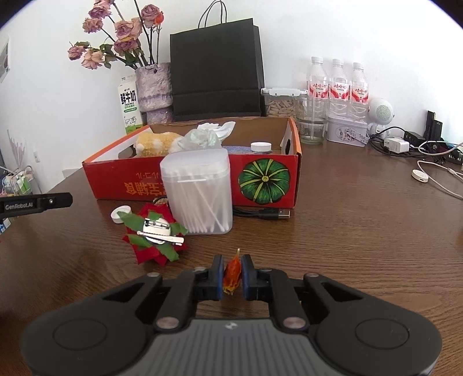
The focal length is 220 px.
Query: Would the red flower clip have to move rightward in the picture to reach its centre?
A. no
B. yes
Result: B
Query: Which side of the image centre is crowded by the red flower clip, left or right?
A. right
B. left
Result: B
